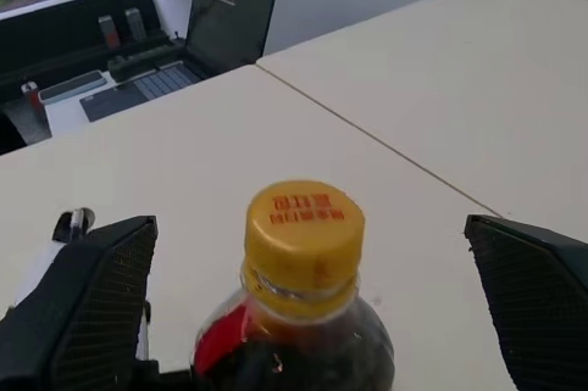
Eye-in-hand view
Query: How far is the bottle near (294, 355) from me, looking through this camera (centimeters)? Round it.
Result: 11
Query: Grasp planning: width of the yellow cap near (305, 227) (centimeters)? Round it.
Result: 2
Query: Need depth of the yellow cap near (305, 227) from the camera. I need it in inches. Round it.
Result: 4
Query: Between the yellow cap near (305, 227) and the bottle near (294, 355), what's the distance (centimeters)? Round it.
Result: 3
